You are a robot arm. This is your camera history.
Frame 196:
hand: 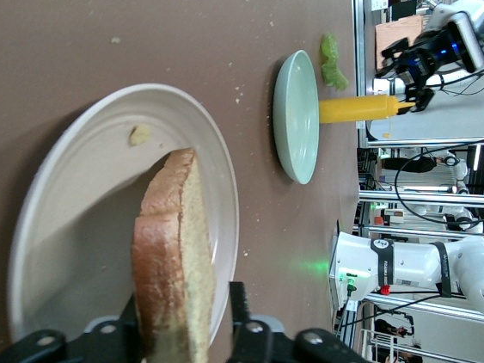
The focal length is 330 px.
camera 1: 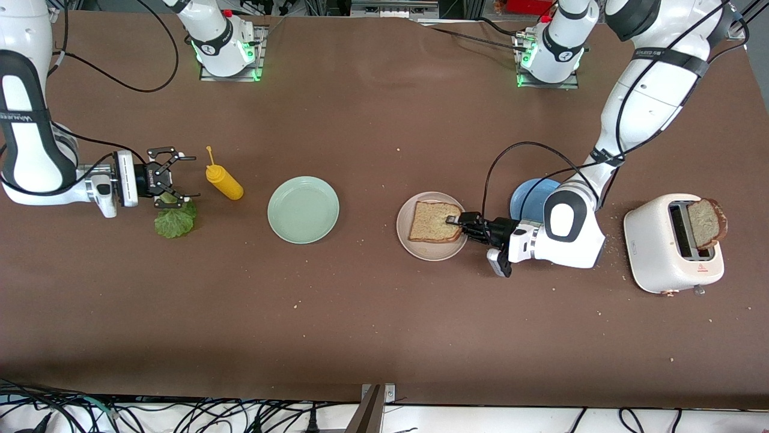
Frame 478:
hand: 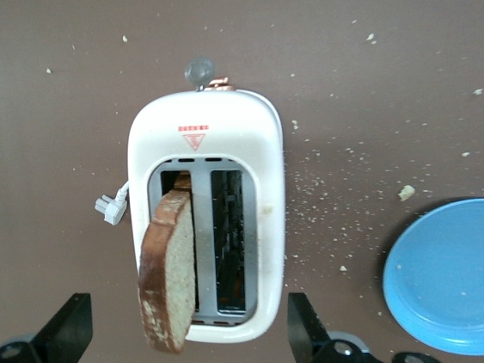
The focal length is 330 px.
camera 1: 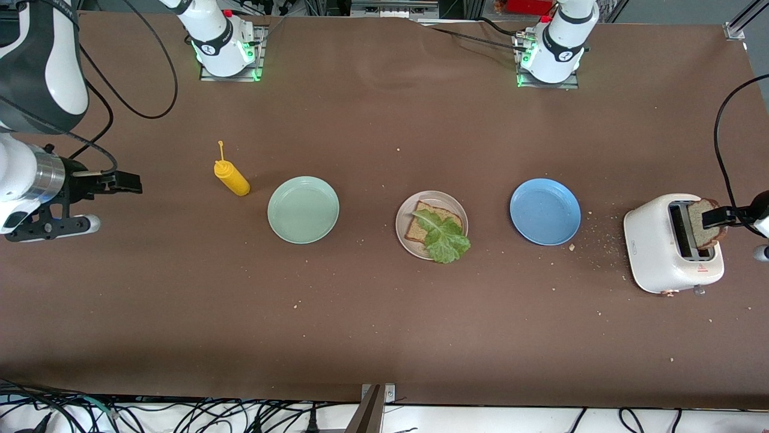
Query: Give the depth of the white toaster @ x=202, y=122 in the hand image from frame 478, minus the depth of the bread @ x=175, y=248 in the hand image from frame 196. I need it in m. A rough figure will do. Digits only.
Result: 0.13
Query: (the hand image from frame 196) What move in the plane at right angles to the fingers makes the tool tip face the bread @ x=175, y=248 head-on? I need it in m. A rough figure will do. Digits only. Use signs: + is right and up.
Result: 0.00, 0.04
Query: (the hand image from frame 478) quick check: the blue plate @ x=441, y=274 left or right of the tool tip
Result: right
